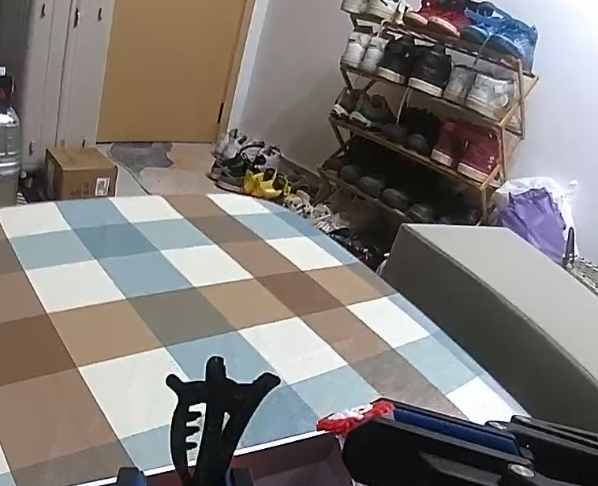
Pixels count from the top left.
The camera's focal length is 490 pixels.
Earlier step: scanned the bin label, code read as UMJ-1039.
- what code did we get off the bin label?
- UMJ-1039
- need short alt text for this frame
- Gripper over a table near shoes
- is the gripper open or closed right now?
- Looks open
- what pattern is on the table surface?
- It has a checked pattern in blue, brown and white.
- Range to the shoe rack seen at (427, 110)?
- 1.64m
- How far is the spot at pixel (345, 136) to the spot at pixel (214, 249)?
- 1.55m
